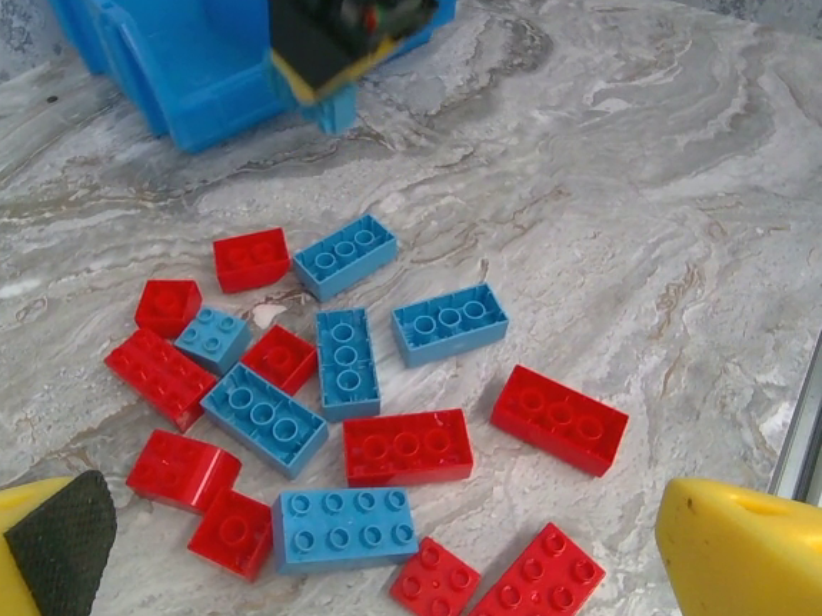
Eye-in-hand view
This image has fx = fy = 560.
Of the two ends of the x-interval covering the blue lego located at [325, 528] and the marble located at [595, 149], which, right or left, is set by the blue lego located at [325, 528]? left
Pulled directly away from the camera, would the long blue brick located at [268, 420] lead the way ahead of the marble? no
If you extend the line from the marble through the blue lego located at [325, 528] beyond the blue lego located at [325, 528], does it keep heading left or right horizontally? left
In the OpenGL convention, where the camera looks down the negative z axis, which object has a z value nearer to zero, the marble or the red lego located at [538, 409]? the red lego
